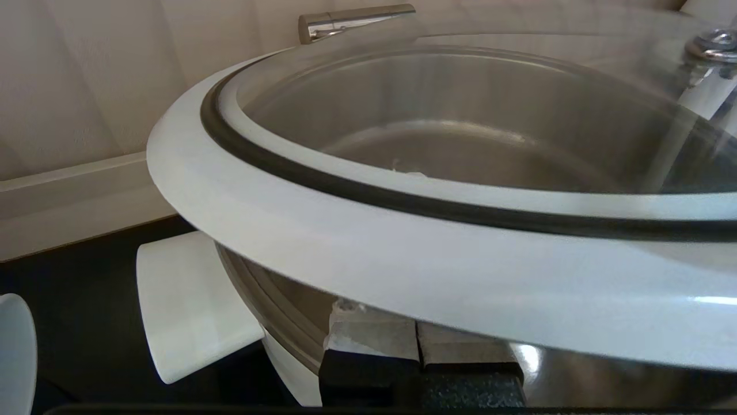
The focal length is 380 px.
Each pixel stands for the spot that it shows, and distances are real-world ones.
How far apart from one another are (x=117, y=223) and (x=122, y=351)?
143 mm

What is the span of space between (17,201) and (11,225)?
0.076ft

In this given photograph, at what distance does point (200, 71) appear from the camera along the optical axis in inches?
14.54

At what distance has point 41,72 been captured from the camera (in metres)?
0.320

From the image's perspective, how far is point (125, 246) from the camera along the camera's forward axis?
13.05 inches

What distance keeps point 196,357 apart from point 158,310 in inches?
1.08

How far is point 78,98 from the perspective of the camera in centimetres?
34.1

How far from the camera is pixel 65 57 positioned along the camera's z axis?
0.320 meters

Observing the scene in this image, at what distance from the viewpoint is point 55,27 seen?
305 mm

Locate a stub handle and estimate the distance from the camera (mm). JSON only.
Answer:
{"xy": [185, 305], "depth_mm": 170}

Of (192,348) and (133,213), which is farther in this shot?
(133,213)

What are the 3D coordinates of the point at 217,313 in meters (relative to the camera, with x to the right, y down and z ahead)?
(-0.071, 0.047, 0.175)

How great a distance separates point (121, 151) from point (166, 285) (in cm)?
28.3

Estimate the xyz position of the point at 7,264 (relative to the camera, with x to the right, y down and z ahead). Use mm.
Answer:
(-306, 44, 314)

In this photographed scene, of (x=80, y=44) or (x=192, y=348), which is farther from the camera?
(x=80, y=44)

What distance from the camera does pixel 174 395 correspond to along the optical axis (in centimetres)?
23.8

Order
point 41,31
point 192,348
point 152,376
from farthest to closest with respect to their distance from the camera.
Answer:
point 41,31
point 152,376
point 192,348

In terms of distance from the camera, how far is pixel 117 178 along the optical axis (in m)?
0.377
